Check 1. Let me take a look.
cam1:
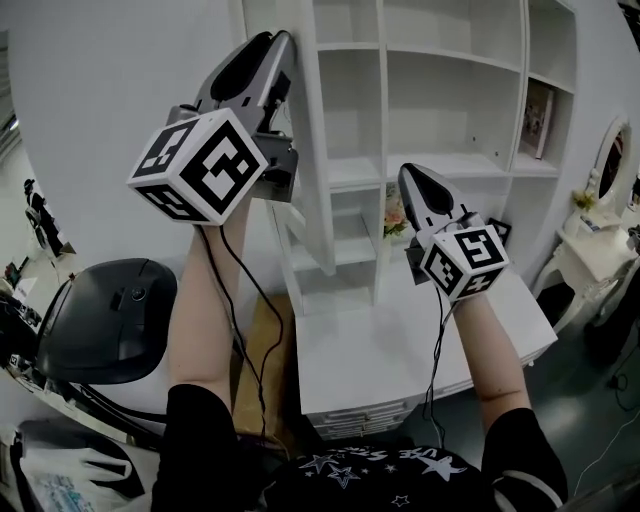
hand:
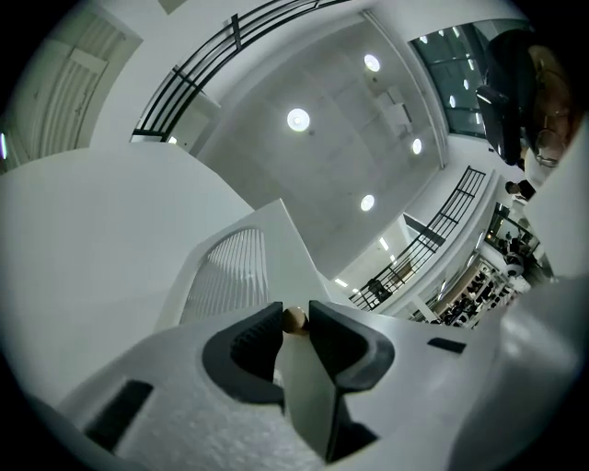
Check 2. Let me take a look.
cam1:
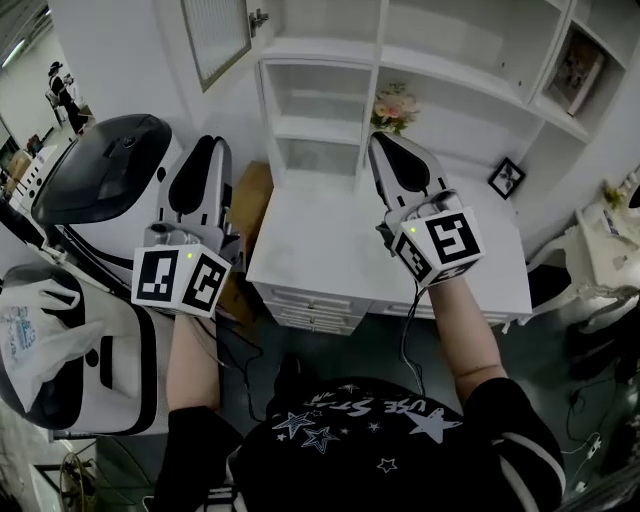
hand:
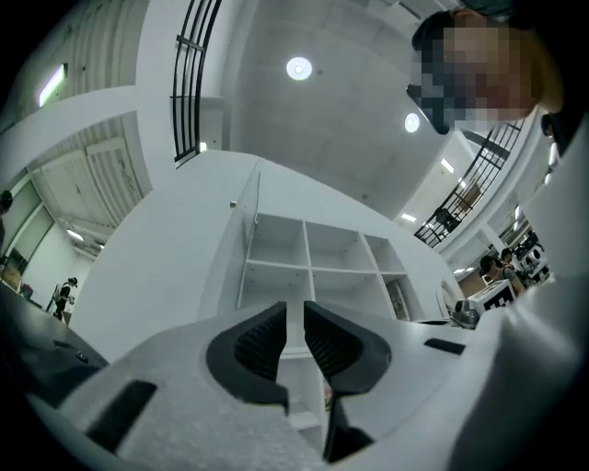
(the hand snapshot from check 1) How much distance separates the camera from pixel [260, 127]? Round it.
about 3.2 meters
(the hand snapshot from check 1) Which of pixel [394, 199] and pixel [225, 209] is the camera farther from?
pixel [394, 199]
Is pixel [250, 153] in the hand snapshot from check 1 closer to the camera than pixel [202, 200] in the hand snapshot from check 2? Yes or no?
no
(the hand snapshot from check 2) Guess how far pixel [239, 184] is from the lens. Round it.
about 1.3 meters
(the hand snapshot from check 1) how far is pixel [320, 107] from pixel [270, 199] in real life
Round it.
about 3.2 meters
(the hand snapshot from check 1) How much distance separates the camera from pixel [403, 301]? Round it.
about 3.0 meters
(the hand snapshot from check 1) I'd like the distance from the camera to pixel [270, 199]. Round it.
about 4.4 meters
